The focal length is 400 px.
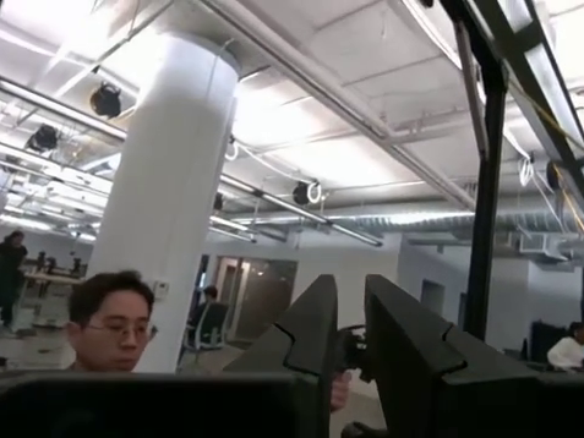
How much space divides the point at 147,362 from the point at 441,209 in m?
4.040

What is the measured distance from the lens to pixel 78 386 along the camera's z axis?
0.036 metres

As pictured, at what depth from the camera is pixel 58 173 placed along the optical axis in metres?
5.441

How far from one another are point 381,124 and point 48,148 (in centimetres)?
427.4

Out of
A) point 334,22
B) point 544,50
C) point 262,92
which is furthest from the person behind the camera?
point 262,92

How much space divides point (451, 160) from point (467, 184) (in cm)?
69.2

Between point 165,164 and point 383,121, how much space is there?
6.233ft

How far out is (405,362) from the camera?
0.241 feet

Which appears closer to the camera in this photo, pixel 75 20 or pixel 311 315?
pixel 311 315

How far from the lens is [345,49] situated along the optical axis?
2.825 meters

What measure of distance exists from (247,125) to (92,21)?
1.633 metres

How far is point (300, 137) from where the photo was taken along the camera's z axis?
166.57 inches

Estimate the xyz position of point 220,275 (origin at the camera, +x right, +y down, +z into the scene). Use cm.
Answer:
(-99.6, 81.0, 572.1)

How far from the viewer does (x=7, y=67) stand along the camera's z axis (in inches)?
141.67

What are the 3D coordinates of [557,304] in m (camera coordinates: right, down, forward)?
(3.488, 1.117, 4.937)

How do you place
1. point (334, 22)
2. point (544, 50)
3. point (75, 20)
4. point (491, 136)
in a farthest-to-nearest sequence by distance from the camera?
point (75, 20) → point (334, 22) → point (544, 50) → point (491, 136)

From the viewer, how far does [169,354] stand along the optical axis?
274.7 centimetres

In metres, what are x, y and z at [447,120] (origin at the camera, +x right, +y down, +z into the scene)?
(1.324, -0.837, 3.286)

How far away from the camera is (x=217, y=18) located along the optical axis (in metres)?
2.435

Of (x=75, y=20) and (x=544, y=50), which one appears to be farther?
(x=75, y=20)

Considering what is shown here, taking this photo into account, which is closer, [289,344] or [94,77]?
[289,344]

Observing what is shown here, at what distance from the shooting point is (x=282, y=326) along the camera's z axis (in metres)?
0.074

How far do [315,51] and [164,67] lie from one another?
109.0 cm
